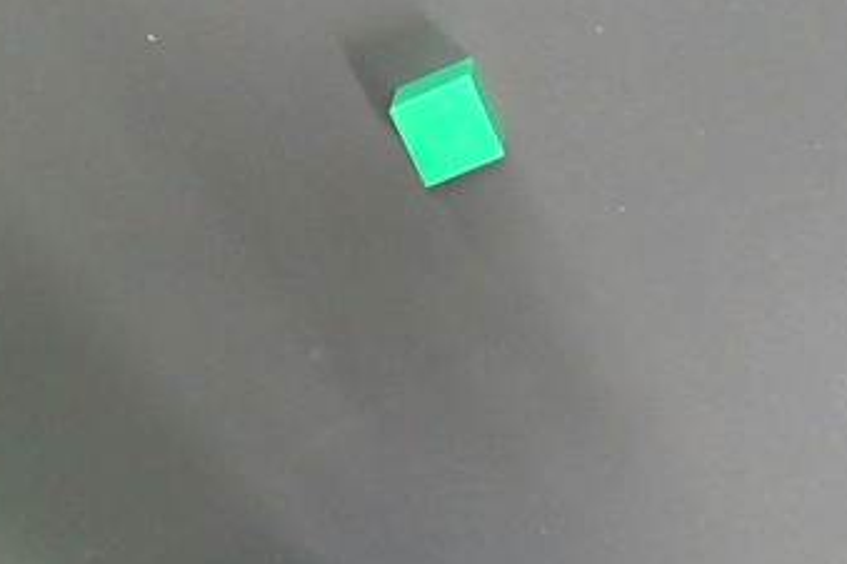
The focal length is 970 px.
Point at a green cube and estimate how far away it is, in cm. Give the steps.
Pixel: (443, 116)
Edge pixels: (426, 75), (467, 172)
Size in pixels = √((467 − 426)² + (172 − 75)²) = 105 px
Real size ≈ 4.1 cm
Distance = focal length × real size / size in pixels = 970 × 4.1 / 105 = 37.9 cm
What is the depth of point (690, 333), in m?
0.464
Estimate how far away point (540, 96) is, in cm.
41.1
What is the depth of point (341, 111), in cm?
41.3
